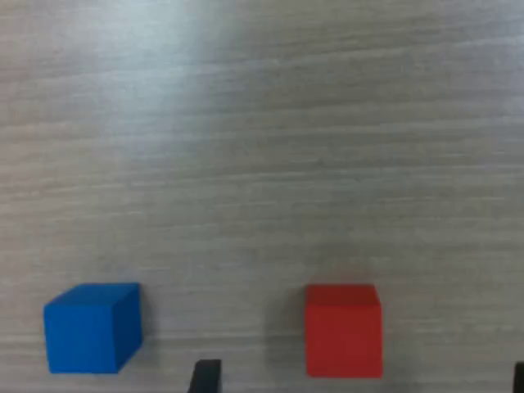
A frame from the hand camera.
Camera distance of the blue cube @ (92, 327) (cm)? Number only. 17.4
How much distance separates the camera from the red cube @ (344, 329) (cm)? Number only. 16.6
How wide is the blue cube @ (92, 327), for grasping purposes (cm)? Number only. 3.6
